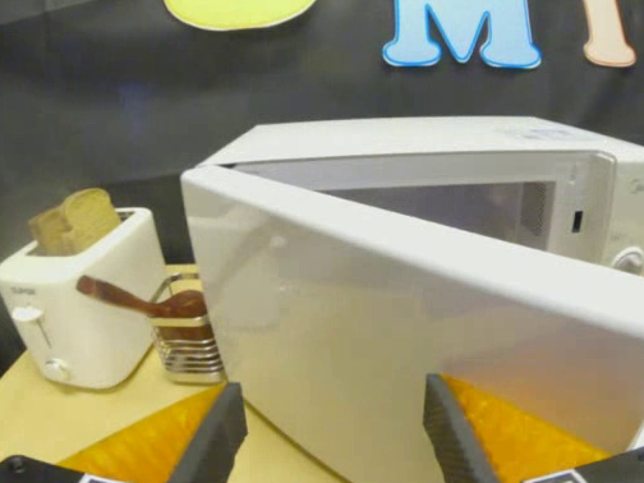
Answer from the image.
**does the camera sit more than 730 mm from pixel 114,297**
no

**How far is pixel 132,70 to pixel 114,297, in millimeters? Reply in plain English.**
Going straight from pixel 132,70 to pixel 114,297 covers 523 mm.

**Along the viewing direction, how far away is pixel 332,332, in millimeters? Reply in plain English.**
The z-distance from the camera to pixel 332,332 is 202 mm.

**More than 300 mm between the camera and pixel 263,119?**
yes

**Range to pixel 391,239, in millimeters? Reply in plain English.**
Measured from the camera, pixel 391,239 is 156 mm away.

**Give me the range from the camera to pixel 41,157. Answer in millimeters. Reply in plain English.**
Pixel 41,157 lies at roughly 635 mm from the camera.

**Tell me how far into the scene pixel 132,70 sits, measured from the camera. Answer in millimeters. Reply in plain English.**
The camera's distance to pixel 132,70 comes out to 622 mm.

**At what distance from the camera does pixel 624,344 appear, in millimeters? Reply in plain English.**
Pixel 624,344 appears at a camera distance of 91 mm.

